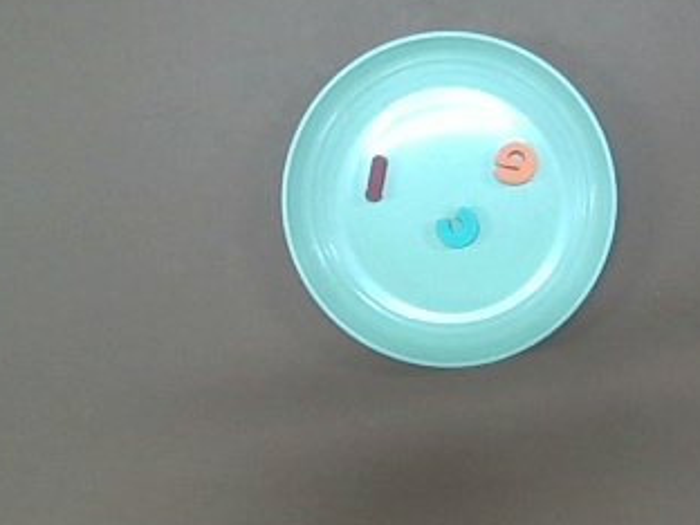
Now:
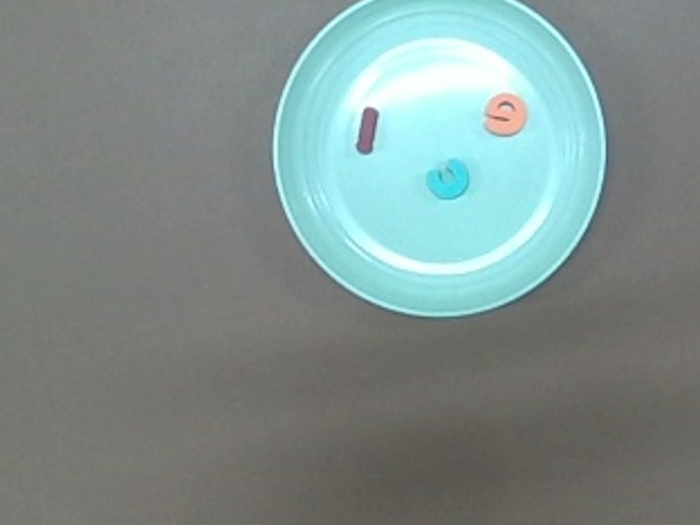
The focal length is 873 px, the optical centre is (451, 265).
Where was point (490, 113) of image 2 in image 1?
[500, 162]
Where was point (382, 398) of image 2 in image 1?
[390, 448]
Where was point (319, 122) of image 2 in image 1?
[328, 171]
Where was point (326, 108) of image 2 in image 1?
[335, 157]
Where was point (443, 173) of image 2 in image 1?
[452, 222]
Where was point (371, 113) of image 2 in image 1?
[380, 161]
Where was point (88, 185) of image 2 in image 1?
[95, 231]
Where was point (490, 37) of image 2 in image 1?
[500, 86]
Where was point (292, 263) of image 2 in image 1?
[300, 311]
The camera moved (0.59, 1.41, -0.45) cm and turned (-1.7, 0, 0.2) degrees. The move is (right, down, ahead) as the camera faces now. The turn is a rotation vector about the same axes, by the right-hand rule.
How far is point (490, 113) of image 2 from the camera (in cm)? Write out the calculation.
Match in image 1: (500, 162)
Lens distortion: small
With the camera's turn undone = (500, 162) rotated by (1.7, 0, -0.2) degrees = (500, 135)
Parallax in y = 135 - 113 = 22 px
Pixels from centre = 135 - 265 = -130 px
Depth = (focal length * move down - pixels from centre * move ahead) / parallax = (873 * 1.41 - (-130) * (-0.45)) / 22 = (1230.93 - 58.5) / 22 = 1172.43 / 22 = 53.3 cm
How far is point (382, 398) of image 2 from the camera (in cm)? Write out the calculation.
Match in image 1: (390, 448)
Lens distortion: small
With the camera's turn undone = (390, 448) rotated by (1.7, 0, -0.2) degrees = (391, 421)
Parallax in y = 421 - 398 = 23 px
Pixels from centre = 421 - 265 = 156 px
Depth = (focal length * move down - pixels from centre * move ahead) / parallax = (873 * 1.41 - 156 * (-0.45)) / 23 = (1230.93 - (-70.2)) / 23 = 1301.13 / 23 = 56.6 cm
